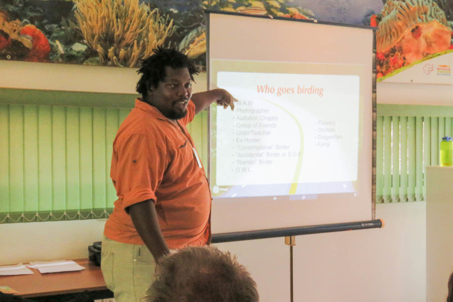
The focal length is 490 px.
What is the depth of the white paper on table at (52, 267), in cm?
258.6
